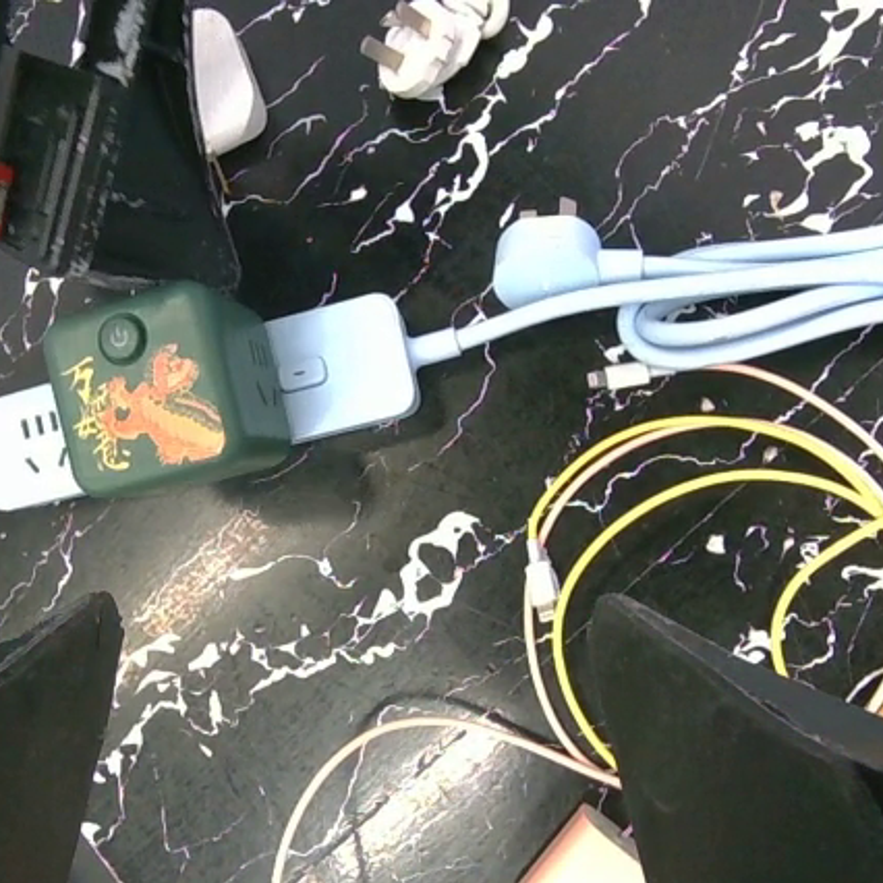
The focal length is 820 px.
> Poking the white power strip at (343,353) so it drifts toward the dark green cube plug at (162,374): right or left side, as the camera sees it?
right
> If this photo were printed mirror-reversed across a two-page spread, which page would the dark green cube plug at (162,374) be on, left or right?
right
> If the screen darkens row by row starting at the top, which of the dark green cube plug at (162,374) or the white adapter block at (233,108) goes dark first?
the white adapter block
> After a horizontal flip of this photo, the white adapter block at (233,108) would be on which side of the gripper: right or left?
right
> Swiping the white adapter block at (233,108) away from the gripper: left or right, from the camera's view?
left
> Ranking the objects by how close they appear to the image's bottom edge, closest first, does the white adapter block at (233,108) rank above the white power strip at (343,353)?
no
